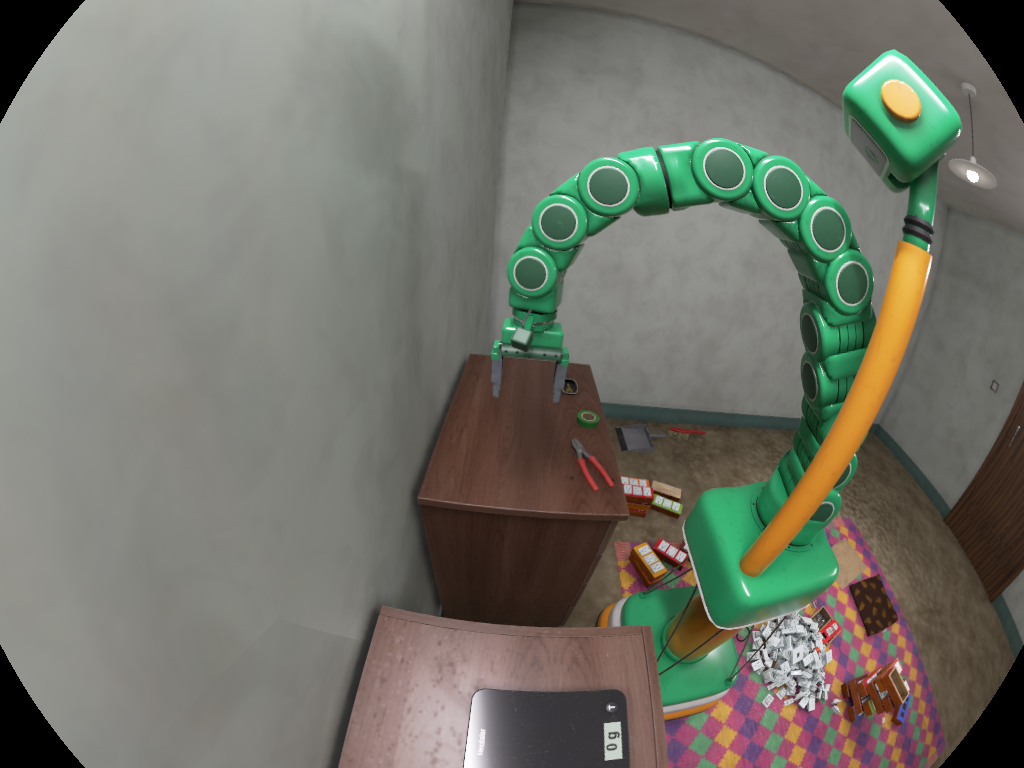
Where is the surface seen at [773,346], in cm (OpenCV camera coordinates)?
(187.0, -26.8, 197.5)

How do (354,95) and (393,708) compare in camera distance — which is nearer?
(354,95)

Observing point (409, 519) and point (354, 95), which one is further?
point (409, 519)

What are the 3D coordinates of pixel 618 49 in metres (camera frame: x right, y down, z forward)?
(0.573, -1.801, 1.177)

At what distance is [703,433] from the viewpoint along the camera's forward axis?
6.966ft

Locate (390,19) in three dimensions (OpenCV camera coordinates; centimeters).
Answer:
(-15.6, -46.7, 24.5)

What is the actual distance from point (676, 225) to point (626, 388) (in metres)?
1.10

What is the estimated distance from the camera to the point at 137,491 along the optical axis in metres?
0.10

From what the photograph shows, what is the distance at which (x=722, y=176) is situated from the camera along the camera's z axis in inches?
12.08

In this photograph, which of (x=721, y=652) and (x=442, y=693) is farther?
(x=721, y=652)

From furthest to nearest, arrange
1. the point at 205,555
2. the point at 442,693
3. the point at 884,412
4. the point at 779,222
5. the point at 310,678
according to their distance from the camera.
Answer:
the point at 884,412 → the point at 442,693 → the point at 779,222 → the point at 310,678 → the point at 205,555

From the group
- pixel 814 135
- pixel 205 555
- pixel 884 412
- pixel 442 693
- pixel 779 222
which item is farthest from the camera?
pixel 884 412

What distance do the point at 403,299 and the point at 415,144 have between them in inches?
10.56

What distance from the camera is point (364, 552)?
17.26 inches

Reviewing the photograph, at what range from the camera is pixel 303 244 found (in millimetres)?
254

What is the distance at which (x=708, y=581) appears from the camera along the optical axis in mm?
509

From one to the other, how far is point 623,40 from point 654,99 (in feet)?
1.32

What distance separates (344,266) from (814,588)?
0.91 m

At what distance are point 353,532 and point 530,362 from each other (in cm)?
93.2

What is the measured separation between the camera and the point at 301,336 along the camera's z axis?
0.28m

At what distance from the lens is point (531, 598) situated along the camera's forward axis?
2.991ft

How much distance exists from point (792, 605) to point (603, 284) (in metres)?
1.79

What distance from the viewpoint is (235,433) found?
19.5cm
